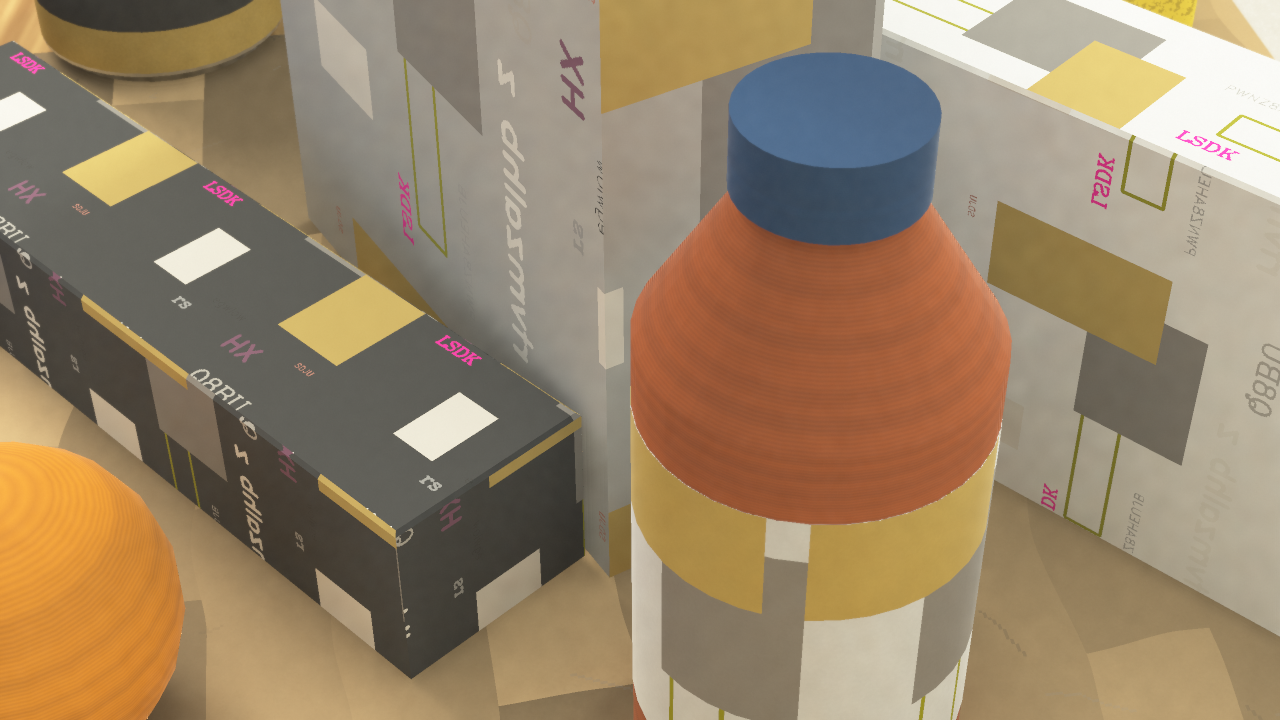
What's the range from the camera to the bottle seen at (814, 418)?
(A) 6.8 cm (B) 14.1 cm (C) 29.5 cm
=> (C)
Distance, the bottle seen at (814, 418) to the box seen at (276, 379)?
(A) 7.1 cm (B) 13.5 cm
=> (B)
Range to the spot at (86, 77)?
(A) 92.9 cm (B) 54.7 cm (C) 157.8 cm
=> (B)
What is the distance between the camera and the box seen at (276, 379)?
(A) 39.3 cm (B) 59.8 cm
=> (A)
